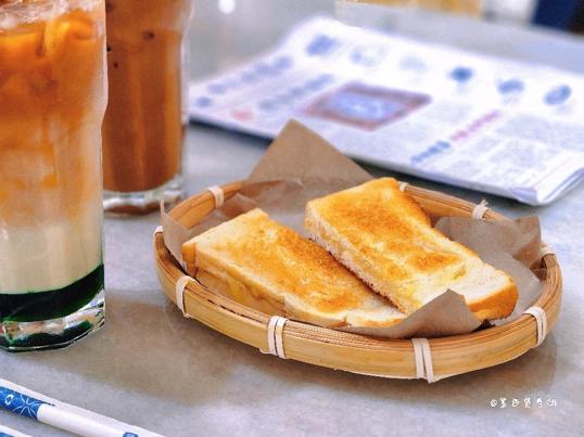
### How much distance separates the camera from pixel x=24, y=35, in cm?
~61.3 cm.

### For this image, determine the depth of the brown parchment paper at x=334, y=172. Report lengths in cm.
~80.4 cm.

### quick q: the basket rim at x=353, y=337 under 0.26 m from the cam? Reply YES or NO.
NO.

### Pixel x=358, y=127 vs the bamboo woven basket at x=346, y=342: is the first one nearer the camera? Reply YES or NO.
NO.

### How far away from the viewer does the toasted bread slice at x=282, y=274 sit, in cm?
~68.8 cm.

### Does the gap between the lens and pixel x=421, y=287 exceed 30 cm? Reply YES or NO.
YES.

